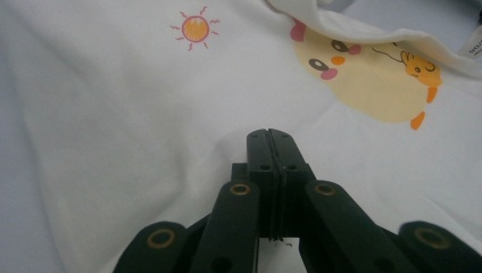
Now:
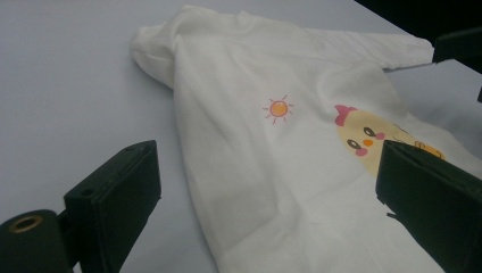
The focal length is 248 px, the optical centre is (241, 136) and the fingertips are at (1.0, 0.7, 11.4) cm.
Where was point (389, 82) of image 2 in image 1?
out of view
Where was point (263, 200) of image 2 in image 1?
[152, 174]
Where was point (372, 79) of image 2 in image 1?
out of view
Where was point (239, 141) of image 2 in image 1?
[105, 75]
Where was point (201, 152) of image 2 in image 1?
[46, 106]
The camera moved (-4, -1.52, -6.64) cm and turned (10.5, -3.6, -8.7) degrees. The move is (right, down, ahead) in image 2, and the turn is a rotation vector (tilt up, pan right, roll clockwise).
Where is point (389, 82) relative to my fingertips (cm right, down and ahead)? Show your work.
In image 1: out of view, so can't triangulate
Depth ≈ 27.5 cm
Right of the camera ≈ 16.6 cm
Down from the camera ≈ -6.1 cm
From the fingertips = (right, down, depth) - fingertips = (16.6, -6.1, 27.5) - (1.0, 0.7, 11.4) = (15.6, -6.8, 16.1) cm
Between the fingers? no
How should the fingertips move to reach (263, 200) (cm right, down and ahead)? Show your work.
In image 1: (152, 174)
Lens distortion: small
Without the rotation = (152, 174) rotated by (-10.5, 3.6, 8.7) degrees = (158, 208)
Shift in x = 158 - 263 = -105 px
Pixels from centre = 158 - 241 = -83 px
Depth = (focal length × move right - pixels from centre × move ahead) / shift = (248 × (-4) - (-83) × (-6.64)) / (-105) = (-992 - 551.12) / (-105) = -1543.12 / (-105) = 14.7 cm
Right of the camera = (x - centre x) × depth / focal length = (263 - 241) × 14.7 / 248 = 1.3 cm
Down from the camera = (y - centre y) × depth / focal length = (200 - 136) × 14.7 / 248 = 3.8 cm
From the fingertips = (right, down, depth) - fingertips = (1.3, 3.8, 14.7) - (1.0, 0.7, 11.4) = (0.3, 3.1, 3.3) cm
Between the fingers? no
